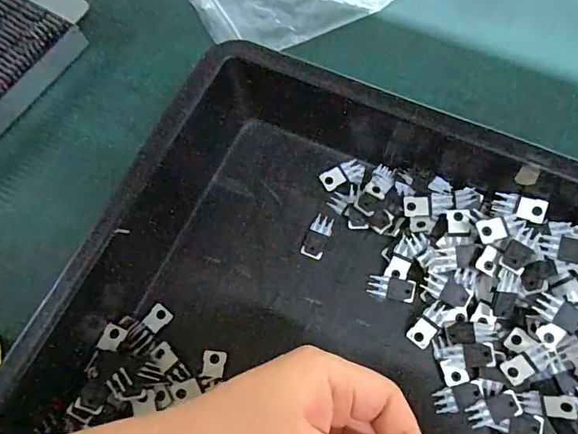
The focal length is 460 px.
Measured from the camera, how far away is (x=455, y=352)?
30.0 cm

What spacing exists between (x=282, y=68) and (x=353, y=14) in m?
0.136

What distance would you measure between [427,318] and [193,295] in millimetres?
168

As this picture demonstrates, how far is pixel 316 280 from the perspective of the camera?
33.7 centimetres

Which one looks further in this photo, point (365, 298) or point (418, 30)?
point (418, 30)

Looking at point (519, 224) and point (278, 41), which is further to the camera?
point (278, 41)

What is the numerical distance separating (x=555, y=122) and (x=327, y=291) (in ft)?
0.795

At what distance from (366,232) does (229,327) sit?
122 millimetres

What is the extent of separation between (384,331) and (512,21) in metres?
0.320

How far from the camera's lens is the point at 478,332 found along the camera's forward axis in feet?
0.971

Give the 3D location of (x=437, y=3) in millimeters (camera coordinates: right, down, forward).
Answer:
(142, -202, 433)

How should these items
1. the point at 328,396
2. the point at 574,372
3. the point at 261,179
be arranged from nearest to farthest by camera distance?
1. the point at 328,396
2. the point at 574,372
3. the point at 261,179

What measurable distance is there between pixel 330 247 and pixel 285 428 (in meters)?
0.172

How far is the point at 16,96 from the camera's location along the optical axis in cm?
41.3

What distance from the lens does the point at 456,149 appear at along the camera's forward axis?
33.0 cm

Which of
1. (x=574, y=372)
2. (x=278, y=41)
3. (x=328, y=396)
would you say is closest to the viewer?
(x=328, y=396)

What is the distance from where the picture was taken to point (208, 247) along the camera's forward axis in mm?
349

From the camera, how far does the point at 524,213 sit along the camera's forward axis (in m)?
0.301

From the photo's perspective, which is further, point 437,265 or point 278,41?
point 278,41

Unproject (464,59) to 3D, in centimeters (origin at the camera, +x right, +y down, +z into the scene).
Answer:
(15.9, -14.1, 40.9)

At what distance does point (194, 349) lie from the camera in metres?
0.320

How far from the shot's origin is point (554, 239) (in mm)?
286

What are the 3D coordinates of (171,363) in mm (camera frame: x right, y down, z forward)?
(-80, 101, 315)
